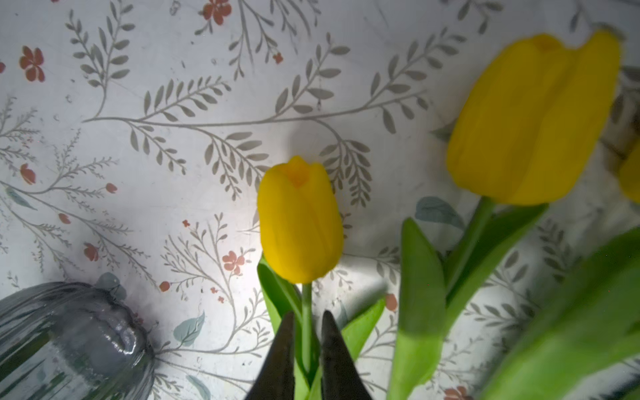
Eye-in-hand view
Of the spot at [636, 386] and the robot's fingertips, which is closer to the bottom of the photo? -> the spot at [636, 386]
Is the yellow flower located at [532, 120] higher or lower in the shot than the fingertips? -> higher
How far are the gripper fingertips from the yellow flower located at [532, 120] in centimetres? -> 9.6 cm
